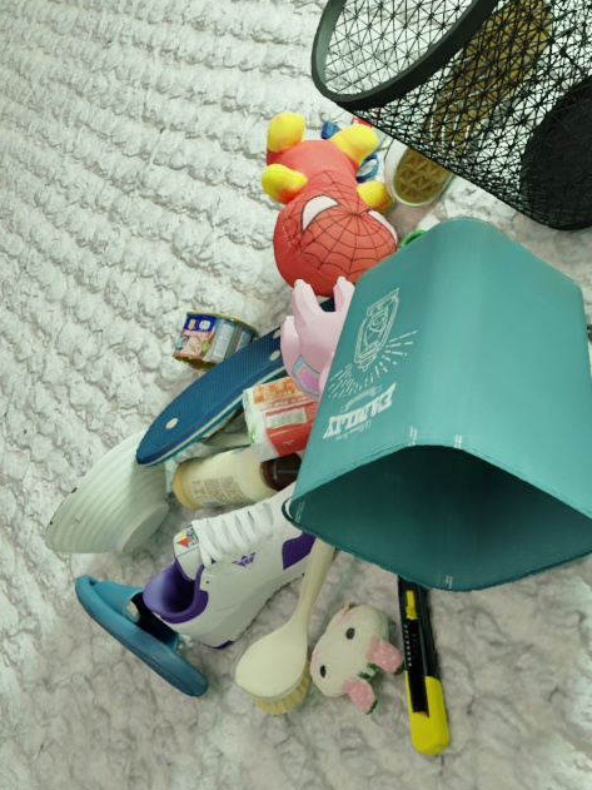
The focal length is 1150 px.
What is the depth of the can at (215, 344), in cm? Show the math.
Edge pixels: (186, 313), (255, 338)
Real size parallel to the image plane ≈ 8.4 cm
Size in the image = √((255 − 186)² + (338 − 313)²) = 73 px
Depth = focal length × real size ÷ size in the image = 1150 × 8.4 ÷ 73 = 132.3 cm
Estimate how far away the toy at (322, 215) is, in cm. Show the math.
Edge pixels: (292, 112), (325, 297)
Real size parallel to the image plane ≈ 19.2 cm
Size in the image = √((325 − 292)² + (297 − 112)²) = 188 px
Depth = focal length × real size ÷ size in the image = 1150 × 19.2 ÷ 188 = 117.4 cm
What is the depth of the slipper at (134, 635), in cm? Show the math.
Edge pixels: (82, 575), (207, 690)
Real size parallel to the image plane ≈ 17.5 cm
Size in the image = √((207 − 82)² + (690 − 575)²) = 170 px
Depth = focal length × real size ÷ size in the image = 1150 × 17.5 ÷ 170 = 118.4 cm
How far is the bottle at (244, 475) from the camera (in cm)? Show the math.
Edge pixels: (172, 490), (299, 465)
Real size parallel to the image plane ≈ 13.3 cm
Size in the image = √((299 − 172)² + (490 − 465)²) = 129 px
Depth = focal length × real size ÷ size in the image = 1150 × 13.3 ÷ 129 = 118.6 cm
